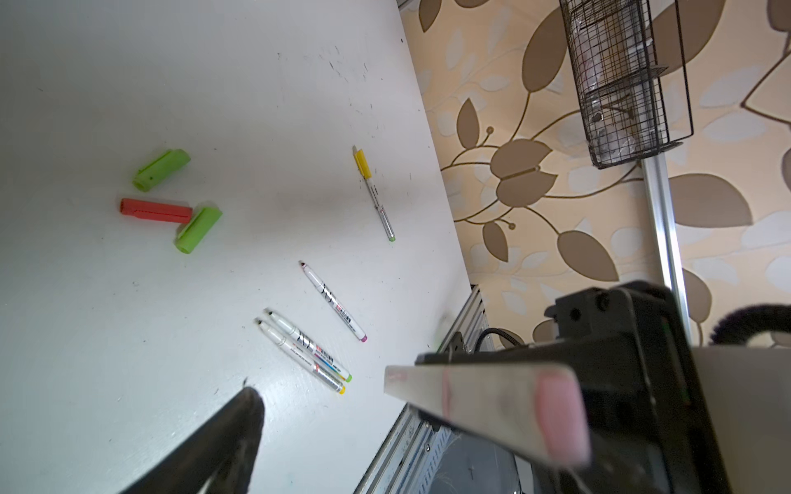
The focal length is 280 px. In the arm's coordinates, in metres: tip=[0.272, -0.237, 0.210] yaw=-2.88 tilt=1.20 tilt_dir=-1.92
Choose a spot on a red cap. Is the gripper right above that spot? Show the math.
Red cap: at (154, 210)
Going straight down, the gripper lands at: (173, 386)
Offset right in the picture ≈ -0.045 m
Offset up in the picture ≈ 0.107 m
Picture right, in the arm's axes = (cos(yaw), sin(yaw)) = (cos(-2.88), sin(-2.88)) = (-0.966, -0.259)
Picture up, in the arm's axes = (-sin(yaw), cos(yaw)) = (0.259, -0.966)
Move = offset right × picture right + offset up × picture up = -0.045 × (-0.966, -0.259) + 0.107 × (0.259, -0.966) = (0.071, -0.092) m
New position = tip + move = (0.272, -0.237) + (0.071, -0.092) = (0.343, -0.329) m
Length of the move = √(0.071² + (-0.092)²) = 0.116 m
Lined up (within 0.02 m)? 0.116 ≥ 0.02, so no
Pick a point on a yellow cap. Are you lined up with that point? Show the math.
Yellow cap: at (361, 162)
Going straight down, the gripper lands at: (173, 386)
Offset right in the picture ≈ 0.153 m
Offset up in the picture ≈ 0.272 m
Picture right, in the arm's axes = (cos(yaw), sin(yaw)) = (cos(-2.88), sin(-2.88)) = (-0.966, -0.259)
Picture up, in the arm's axes = (-sin(yaw), cos(yaw)) = (0.259, -0.966)
Move = offset right × picture right + offset up × picture up = 0.153 × (-0.966, -0.259) + 0.272 × (0.259, -0.966) = (-0.077, -0.302) m
New position = tip + move = (0.272, -0.237) + (-0.077, -0.302) = (0.195, -0.539) m
Length of the move = √((-0.077)² + (-0.302)²) = 0.312 m
Lined up (within 0.02 m)? 0.312 ≥ 0.02, so no
